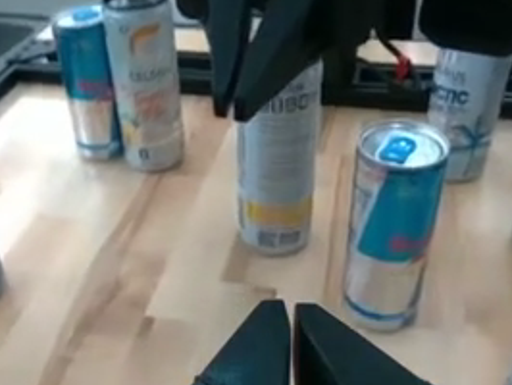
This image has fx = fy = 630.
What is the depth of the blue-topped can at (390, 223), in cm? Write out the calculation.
Real size ≈ 4.9 cm
Endpoints: (351, 216), (432, 232)
Apparent size = √((432 − 351)² + (232 − 216)²) = 83 px
Depth = focal length × real size ÷ apparent size = 630 × 4.9 ÷ 83 = 37.2 cm
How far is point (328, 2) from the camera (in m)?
0.205
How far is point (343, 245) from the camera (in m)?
0.492
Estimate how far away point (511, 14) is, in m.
0.225
